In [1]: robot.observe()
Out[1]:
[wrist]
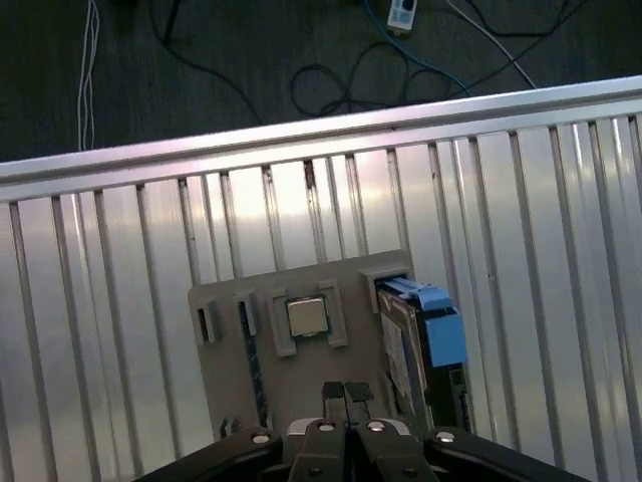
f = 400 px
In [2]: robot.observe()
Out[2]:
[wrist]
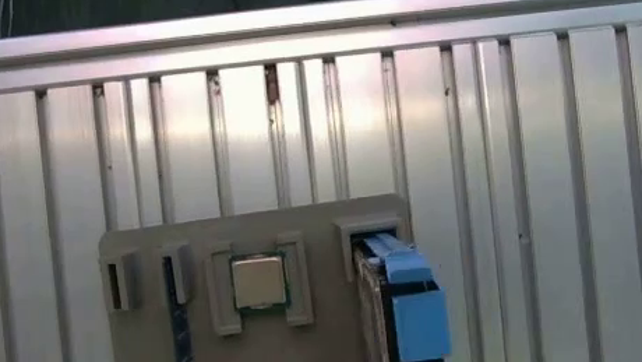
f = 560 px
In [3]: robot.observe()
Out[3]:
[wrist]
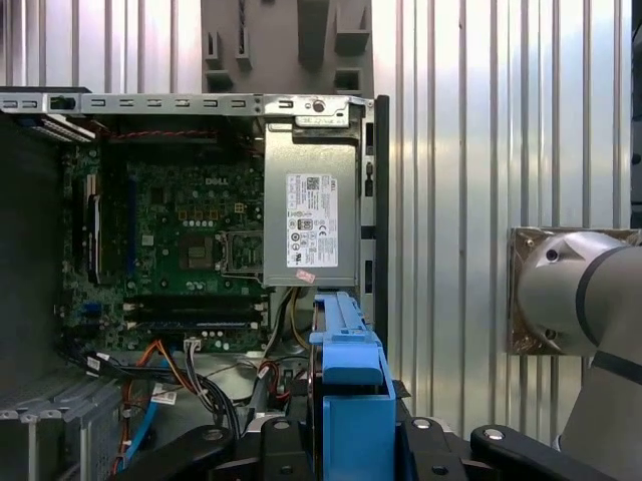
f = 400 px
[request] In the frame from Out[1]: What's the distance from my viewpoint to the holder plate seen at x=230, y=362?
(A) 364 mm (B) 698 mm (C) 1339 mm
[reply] (A) 364 mm
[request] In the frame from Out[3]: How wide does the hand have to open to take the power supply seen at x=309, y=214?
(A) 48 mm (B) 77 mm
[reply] (B) 77 mm
